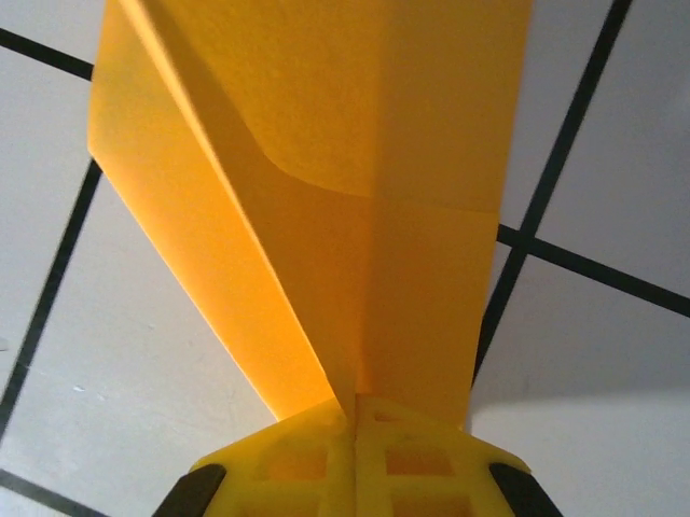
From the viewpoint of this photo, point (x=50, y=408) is 10 cm away.
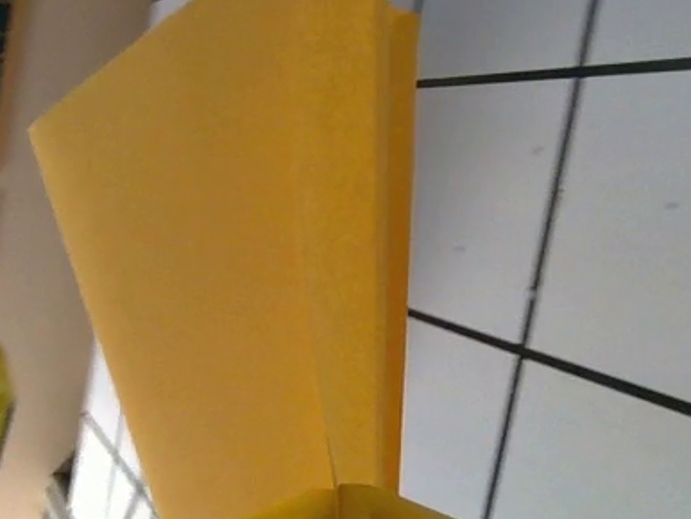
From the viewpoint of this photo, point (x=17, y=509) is 74 cm away.
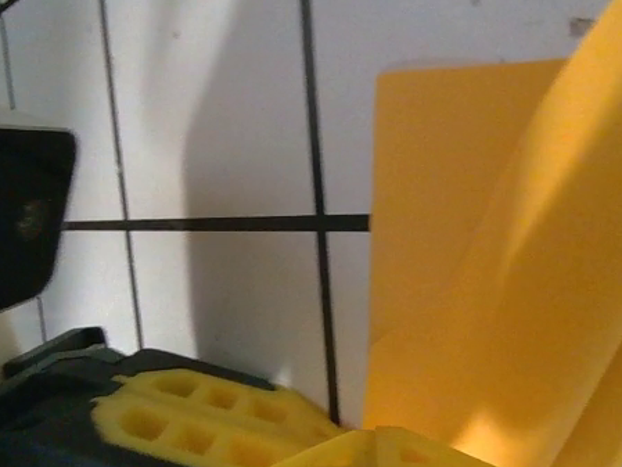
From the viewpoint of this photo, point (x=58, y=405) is 13 cm away.
